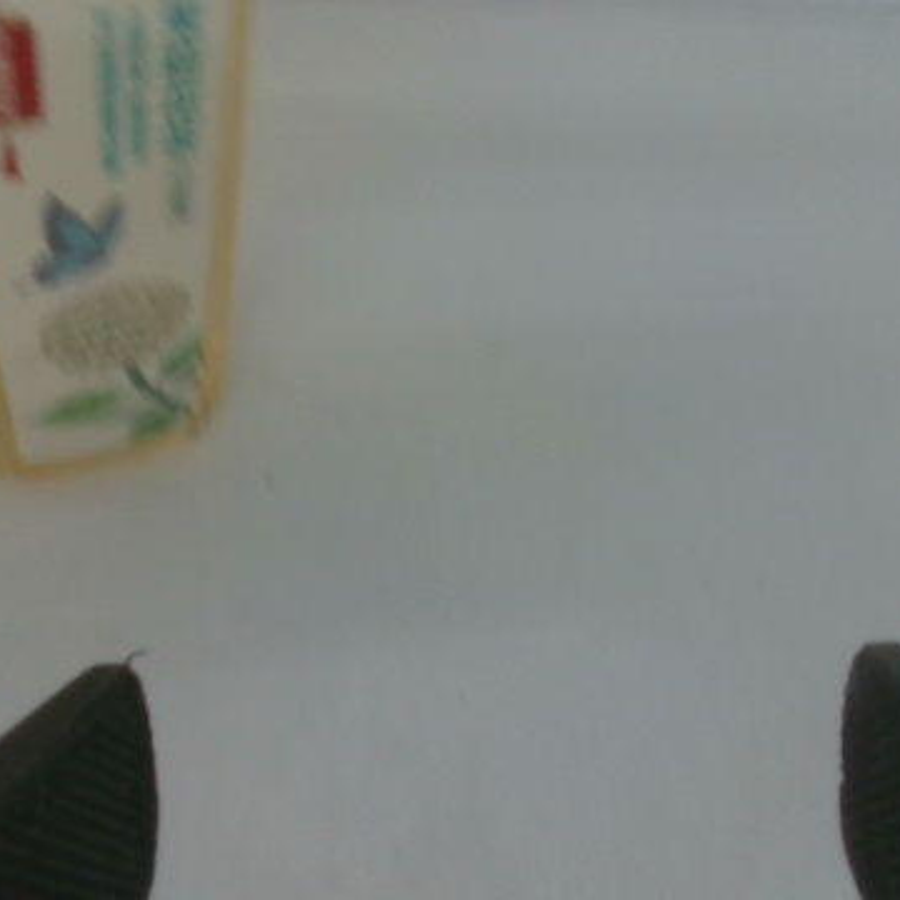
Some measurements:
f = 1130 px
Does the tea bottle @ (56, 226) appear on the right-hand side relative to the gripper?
no

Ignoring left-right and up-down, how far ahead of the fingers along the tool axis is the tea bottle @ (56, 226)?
Estimated 8.7cm.

